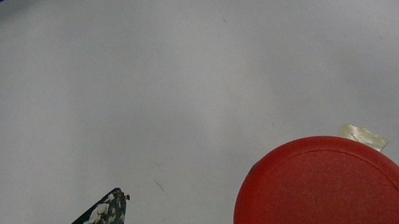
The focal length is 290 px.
<question>left or right of the jaws: the red cap at x=336, y=220
(a) left
(b) right</question>
<answer>(b) right</answer>
